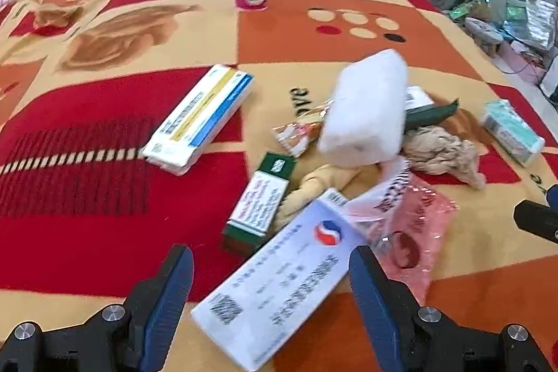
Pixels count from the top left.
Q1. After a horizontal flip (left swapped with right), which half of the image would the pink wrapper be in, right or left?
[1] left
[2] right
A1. 1

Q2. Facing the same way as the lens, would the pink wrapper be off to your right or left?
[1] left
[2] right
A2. 2

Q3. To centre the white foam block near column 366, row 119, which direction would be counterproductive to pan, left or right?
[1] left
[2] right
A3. 1

